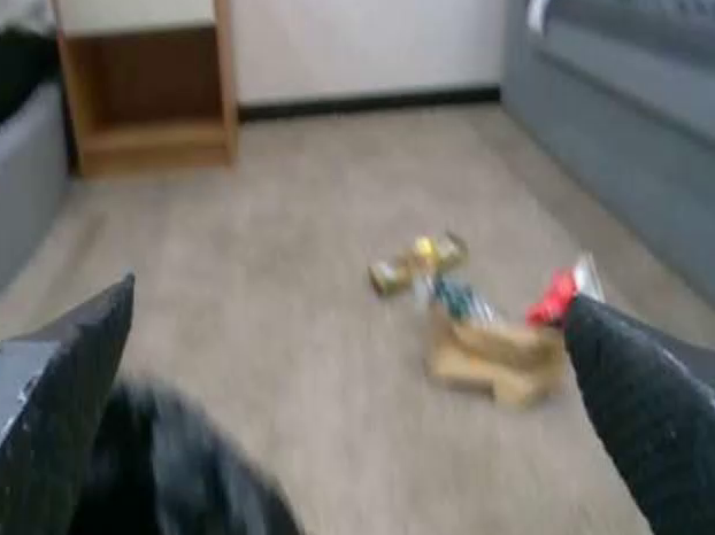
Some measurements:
point [593, 113] distance from lens (cm) = 125
point [13, 106] depth value (cm) = 115
measured depth of point [212, 252] (cm) = 110
direct distance point [212, 252]–point [538, 425] (cm) = 66
range to point [538, 425] (cm) = 73
viewer distance to point [30, 13] (cm) = 122
point [683, 256] camera range (cm) = 99
